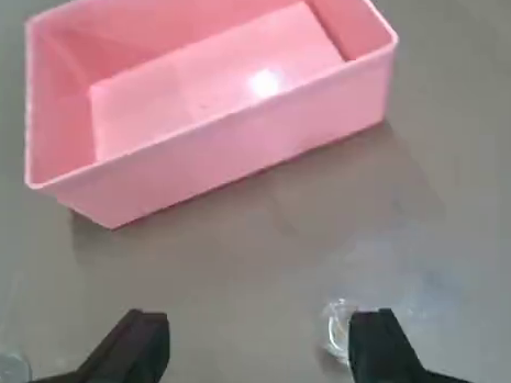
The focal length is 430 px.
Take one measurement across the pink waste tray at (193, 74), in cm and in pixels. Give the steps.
True span ≈ 31.7 cm
Opposite edges: (26, 141), (371, 4)
Span in the image = √((371 - 26)² + (141 - 4)²) = 371 px
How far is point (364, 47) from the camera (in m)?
0.41
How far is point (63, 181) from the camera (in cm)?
33.2
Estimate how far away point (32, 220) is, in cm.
44.6
